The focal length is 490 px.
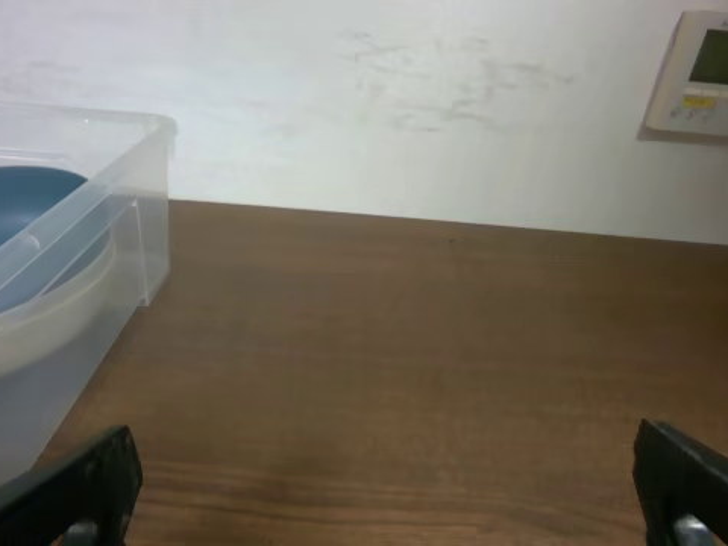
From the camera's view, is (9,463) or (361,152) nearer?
(9,463)

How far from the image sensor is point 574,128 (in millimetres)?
574

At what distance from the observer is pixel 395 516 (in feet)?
0.878

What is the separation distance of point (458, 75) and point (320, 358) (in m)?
0.363

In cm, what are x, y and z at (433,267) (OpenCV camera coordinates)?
(7.4, -0.6, 52.1)

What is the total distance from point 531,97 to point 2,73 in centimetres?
59.9

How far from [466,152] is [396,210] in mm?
111

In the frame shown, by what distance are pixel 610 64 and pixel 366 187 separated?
309 millimetres

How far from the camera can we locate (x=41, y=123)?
42.3 centimetres

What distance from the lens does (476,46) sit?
53.4 cm

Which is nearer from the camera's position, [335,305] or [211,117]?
[335,305]

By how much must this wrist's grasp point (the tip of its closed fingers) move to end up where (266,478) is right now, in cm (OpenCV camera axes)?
(-5.8, 8.3, 18.7)

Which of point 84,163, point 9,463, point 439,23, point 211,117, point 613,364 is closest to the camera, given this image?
point 9,463

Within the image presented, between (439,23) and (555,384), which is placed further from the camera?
(439,23)

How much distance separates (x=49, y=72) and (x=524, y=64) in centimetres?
53.1

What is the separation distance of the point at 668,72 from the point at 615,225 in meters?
0.189

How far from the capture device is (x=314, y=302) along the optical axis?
445mm

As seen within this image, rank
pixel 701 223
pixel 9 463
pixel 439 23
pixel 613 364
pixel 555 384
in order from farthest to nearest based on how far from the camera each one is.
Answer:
pixel 701 223 → pixel 439 23 → pixel 613 364 → pixel 555 384 → pixel 9 463

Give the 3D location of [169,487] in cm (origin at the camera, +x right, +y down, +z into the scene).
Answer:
(-10.7, 11.9, 27.3)

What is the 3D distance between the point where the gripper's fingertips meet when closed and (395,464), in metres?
0.218

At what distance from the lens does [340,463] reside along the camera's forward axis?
0.295 m

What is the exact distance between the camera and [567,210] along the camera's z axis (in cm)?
62.5

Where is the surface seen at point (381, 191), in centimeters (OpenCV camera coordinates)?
(2.3, -10.2, 61.8)

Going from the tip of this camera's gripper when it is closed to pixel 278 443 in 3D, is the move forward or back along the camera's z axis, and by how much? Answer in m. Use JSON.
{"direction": "forward", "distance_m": 0.209}

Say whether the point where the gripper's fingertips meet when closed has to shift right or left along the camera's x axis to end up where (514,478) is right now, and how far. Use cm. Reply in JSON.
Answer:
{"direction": "right", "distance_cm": 8.9}

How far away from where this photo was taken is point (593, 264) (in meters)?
0.555

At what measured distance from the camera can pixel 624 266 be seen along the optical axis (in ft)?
1.830
